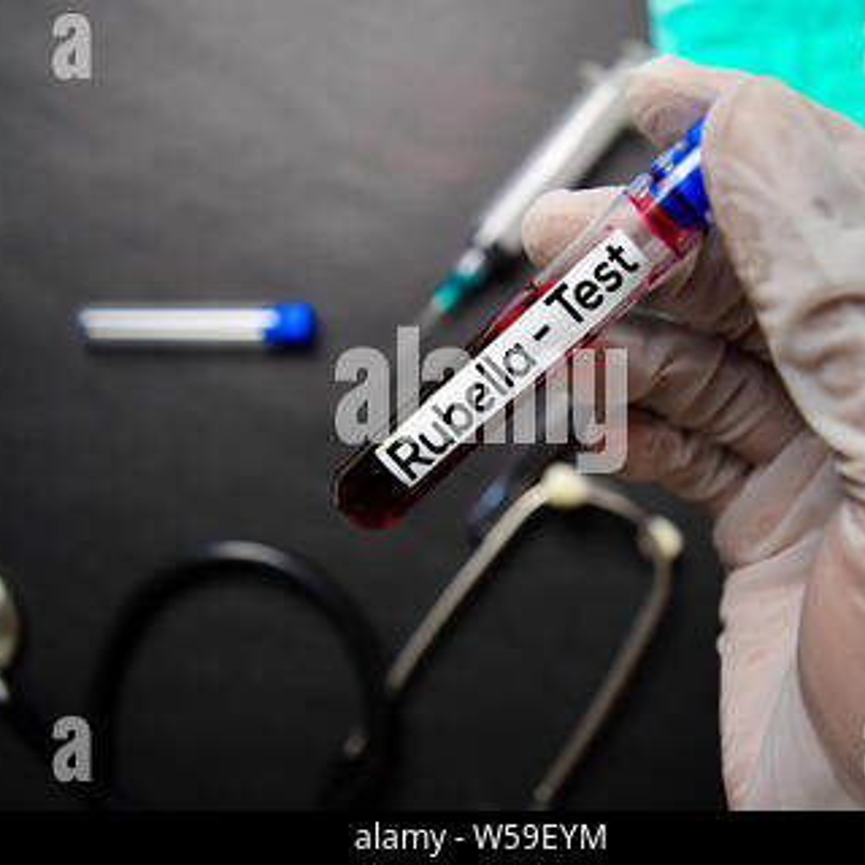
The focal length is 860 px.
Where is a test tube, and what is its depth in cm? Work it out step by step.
Location: (536, 336)
Endpoints: (347, 514), (704, 120)
Span in pixels = √((704 − 347)² + (514 − 120)²) = 532 px
Physical span ≈ 11.6 cm
Distance from the camera = focal length × physical span ÷ span in pixels = 860 × 11.6 ÷ 532 = 18.8 cm
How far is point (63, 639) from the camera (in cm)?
30.8
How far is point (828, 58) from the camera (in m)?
0.27
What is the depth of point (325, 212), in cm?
29.4
